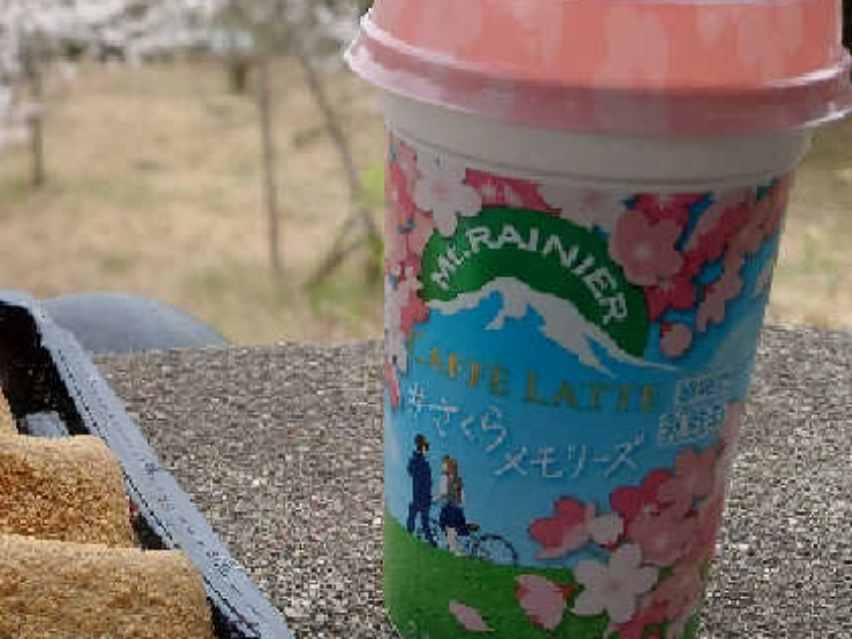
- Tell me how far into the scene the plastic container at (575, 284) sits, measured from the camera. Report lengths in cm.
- Around 28.8 cm
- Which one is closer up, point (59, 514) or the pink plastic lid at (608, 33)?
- The pink plastic lid at (608, 33)
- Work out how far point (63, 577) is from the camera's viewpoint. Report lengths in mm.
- Around 297 mm
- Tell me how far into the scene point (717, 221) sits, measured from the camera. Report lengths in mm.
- Around 287 mm
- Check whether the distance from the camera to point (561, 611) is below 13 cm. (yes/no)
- No
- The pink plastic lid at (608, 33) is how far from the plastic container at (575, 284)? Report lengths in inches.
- Around 1.5 in
